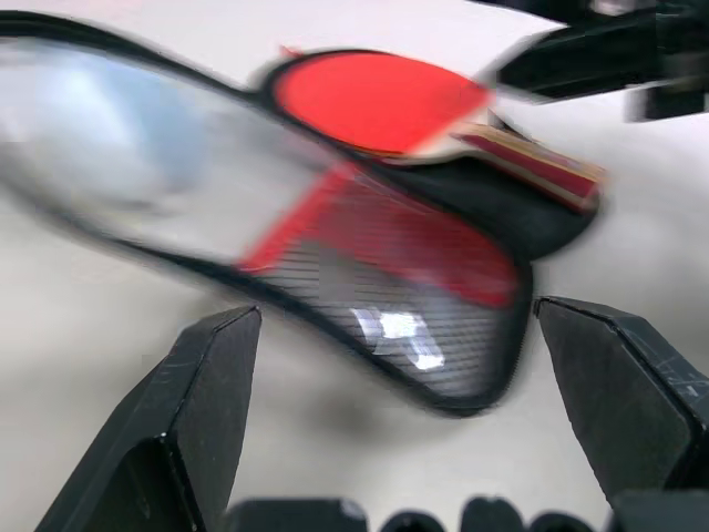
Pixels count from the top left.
I want to know how far point (207, 376) is from the camera. (in centimetres) Reply in plain English.
=> 7.1 centimeters or so.
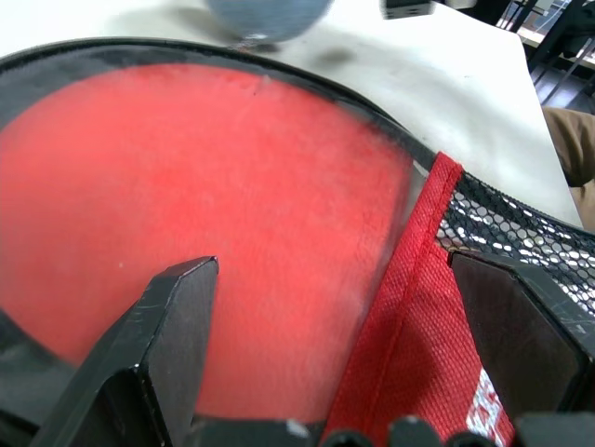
I want to know how far point (315, 380) is from the camera. (in centimetres) Reply in plain English.
=> 10.0 centimeters or so.
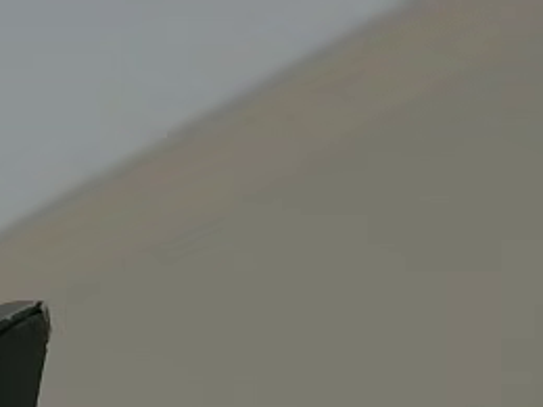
I want to know how far point (249, 76) is from the camera. (in centimetres) Reply in plain English.
=> 62.3 centimeters or so.
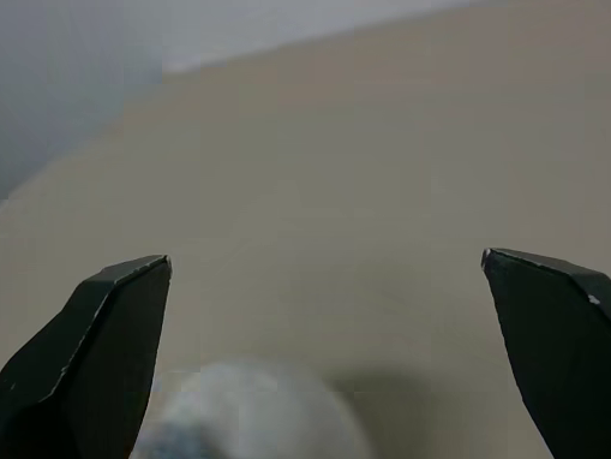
I want to know how far point (582, 310) is from the camera. (in centimetres) Reply in plain English.
=> 7.5 centimeters or so.
